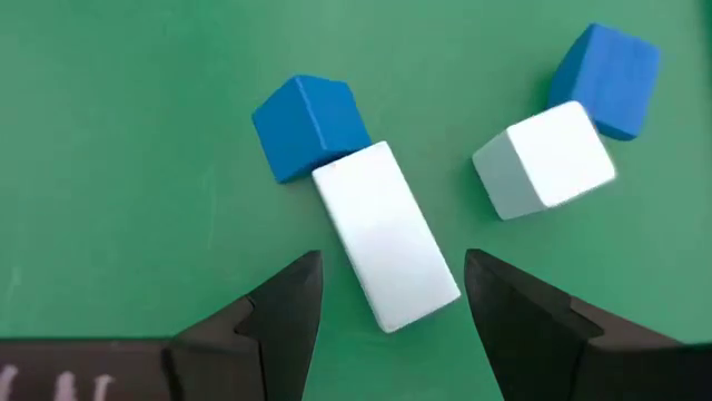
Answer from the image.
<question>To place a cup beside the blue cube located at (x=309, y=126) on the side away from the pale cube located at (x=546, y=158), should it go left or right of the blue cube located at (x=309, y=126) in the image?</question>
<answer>left</answer>
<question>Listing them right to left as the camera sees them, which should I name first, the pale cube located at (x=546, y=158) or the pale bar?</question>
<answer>the pale cube</answer>
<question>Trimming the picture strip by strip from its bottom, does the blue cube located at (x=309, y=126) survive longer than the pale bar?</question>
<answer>yes</answer>
